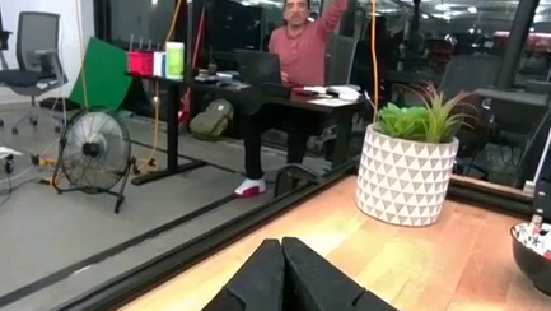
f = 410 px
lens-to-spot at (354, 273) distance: 0.47 m
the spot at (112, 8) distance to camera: 4.10 m
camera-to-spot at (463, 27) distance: 3.22 m
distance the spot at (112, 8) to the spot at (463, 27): 3.19 m
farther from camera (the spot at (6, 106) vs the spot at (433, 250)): the spot at (6, 106)
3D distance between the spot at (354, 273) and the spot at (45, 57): 3.63 m
